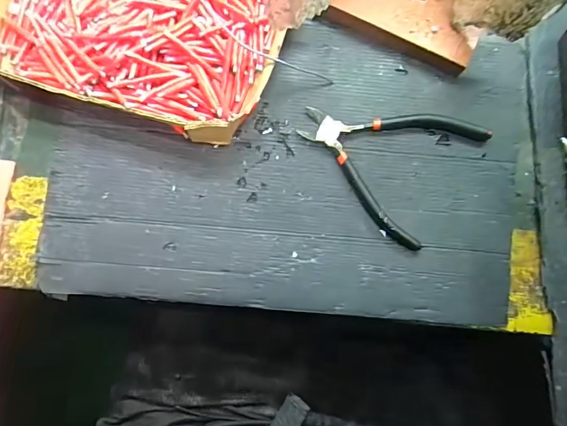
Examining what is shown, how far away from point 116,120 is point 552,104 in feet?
1.307

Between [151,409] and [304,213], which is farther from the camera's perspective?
[151,409]

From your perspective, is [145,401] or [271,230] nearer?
[271,230]

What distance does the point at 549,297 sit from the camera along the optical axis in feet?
1.197

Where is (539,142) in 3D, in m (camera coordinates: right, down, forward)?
(0.235, -0.065, 0.379)

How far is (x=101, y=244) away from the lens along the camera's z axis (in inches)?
13.82

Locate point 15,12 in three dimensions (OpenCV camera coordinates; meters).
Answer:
(-0.235, -0.175, 0.354)

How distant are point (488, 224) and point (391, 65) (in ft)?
0.557

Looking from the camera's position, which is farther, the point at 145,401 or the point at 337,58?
the point at 145,401

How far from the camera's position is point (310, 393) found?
0.464m

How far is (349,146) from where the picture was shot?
1.207ft

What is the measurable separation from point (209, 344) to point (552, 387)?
1.050 feet

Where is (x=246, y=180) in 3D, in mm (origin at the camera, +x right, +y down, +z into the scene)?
(-33, -29, 364)

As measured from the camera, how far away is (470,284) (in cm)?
36.2

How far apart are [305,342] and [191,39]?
0.337m

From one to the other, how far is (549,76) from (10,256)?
1.691ft

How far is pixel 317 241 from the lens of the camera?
0.363 metres

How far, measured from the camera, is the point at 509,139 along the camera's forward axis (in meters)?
0.379

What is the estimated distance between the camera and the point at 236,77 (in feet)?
1.151

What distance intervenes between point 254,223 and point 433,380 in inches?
13.96

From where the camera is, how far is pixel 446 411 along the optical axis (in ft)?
1.709
